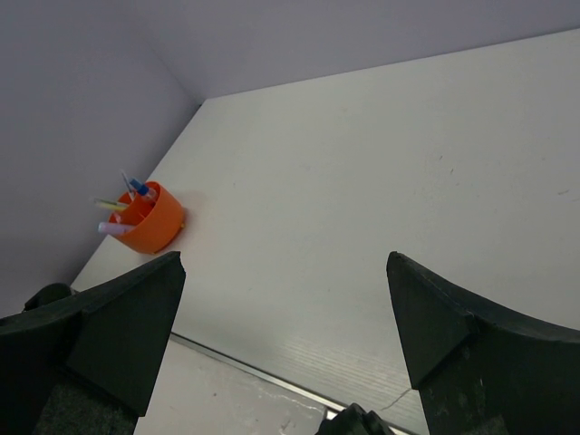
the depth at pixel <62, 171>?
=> 35.3 inches
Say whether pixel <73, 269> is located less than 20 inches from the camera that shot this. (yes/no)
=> No
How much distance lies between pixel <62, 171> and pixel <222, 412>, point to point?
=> 29.4 inches
